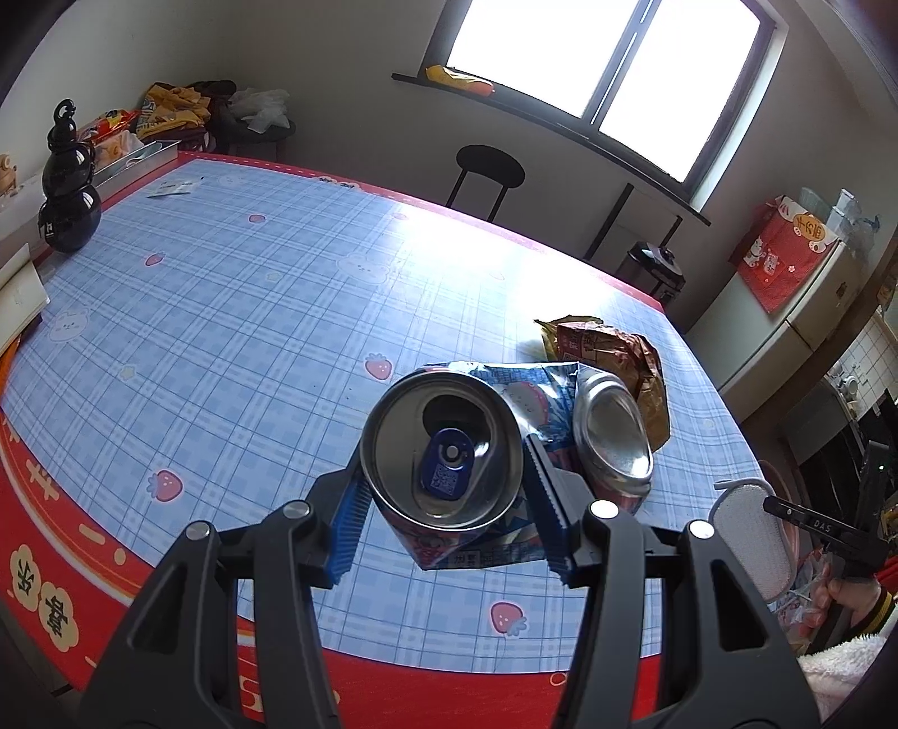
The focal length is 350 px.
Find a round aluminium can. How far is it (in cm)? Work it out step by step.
Position in the image: (441, 454)
Edges: (396, 382), (488, 527)
Apparent span = sqrt((488 - 396)**2 + (527 - 382)**2) = 172 px
Real span ~ 5.1 cm
Distance from the camera = focal length * real span / apparent span = 350 * 5.1 / 172 = 10.4 cm
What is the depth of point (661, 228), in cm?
134.2
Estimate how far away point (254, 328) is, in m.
0.285
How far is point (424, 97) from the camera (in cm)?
98.3
